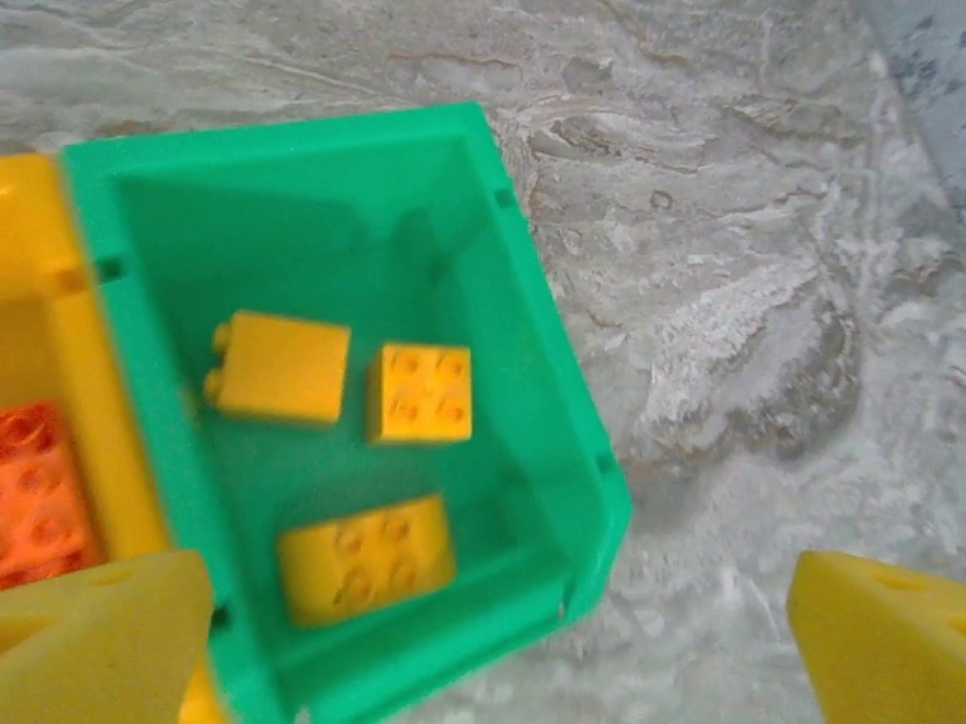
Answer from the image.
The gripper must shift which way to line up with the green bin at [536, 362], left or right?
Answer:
Right.
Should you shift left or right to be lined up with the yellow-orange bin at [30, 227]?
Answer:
Left.
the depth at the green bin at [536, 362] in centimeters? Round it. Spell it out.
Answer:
Nineteen centimetres.
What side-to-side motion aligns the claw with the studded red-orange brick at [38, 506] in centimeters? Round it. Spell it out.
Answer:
Fourteen centimetres left.
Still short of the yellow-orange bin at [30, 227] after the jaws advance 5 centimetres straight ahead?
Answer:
Yes.
